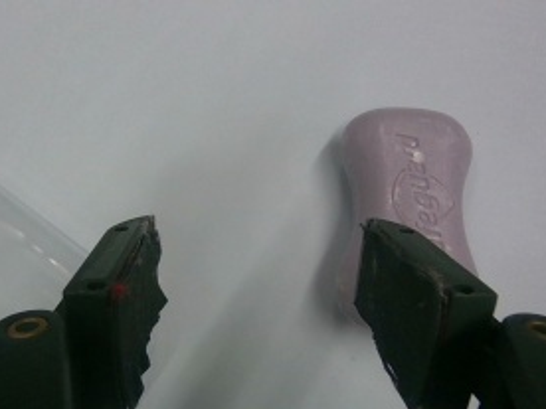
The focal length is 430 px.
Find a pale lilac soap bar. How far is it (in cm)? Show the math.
Pixel: (406, 149)
Edges: (353, 214), (461, 214)
Size in the image = 461 - 353 = 108 px
Actual size: about 3.8 cm
Depth = focal length * actual size / size in the image = 430 * 3.8 / 108 = 15.1 cm
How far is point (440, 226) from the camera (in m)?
0.150
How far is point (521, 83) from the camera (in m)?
0.201
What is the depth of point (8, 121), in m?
0.218
